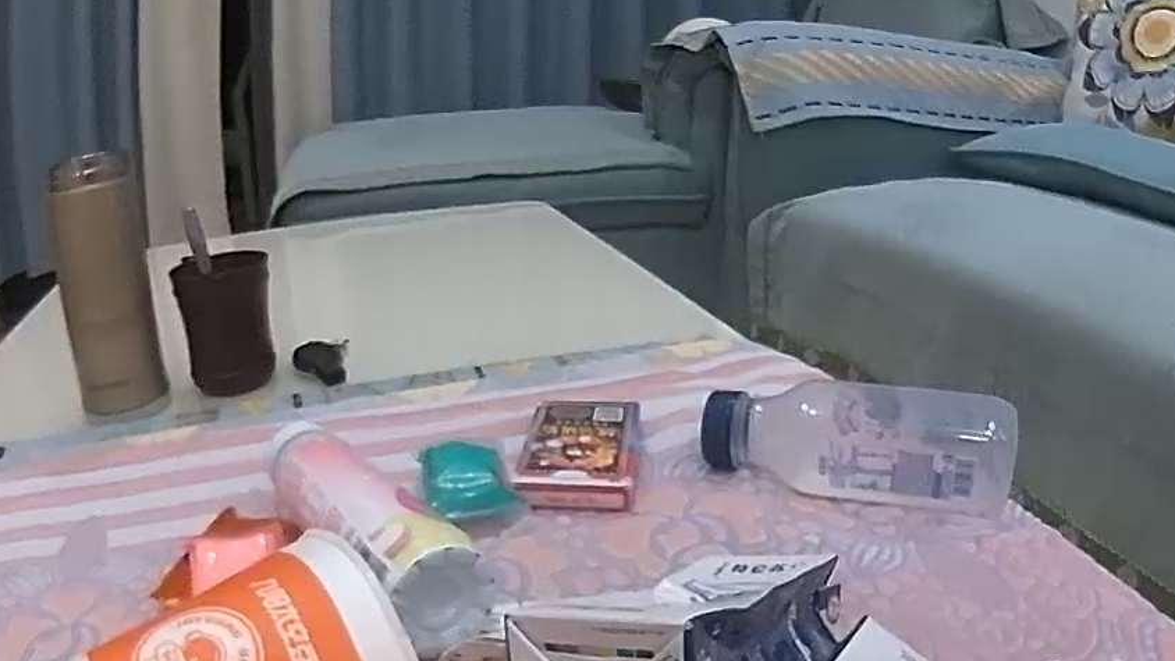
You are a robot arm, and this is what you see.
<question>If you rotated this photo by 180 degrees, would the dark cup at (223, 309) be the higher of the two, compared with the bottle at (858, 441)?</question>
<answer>No.</answer>
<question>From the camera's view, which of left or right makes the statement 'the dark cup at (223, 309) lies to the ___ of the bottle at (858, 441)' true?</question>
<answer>Left.</answer>
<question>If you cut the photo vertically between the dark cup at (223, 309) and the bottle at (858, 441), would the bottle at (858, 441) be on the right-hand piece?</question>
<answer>Yes.</answer>
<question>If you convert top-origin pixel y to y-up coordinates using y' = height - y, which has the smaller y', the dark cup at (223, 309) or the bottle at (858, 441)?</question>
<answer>The bottle.</answer>
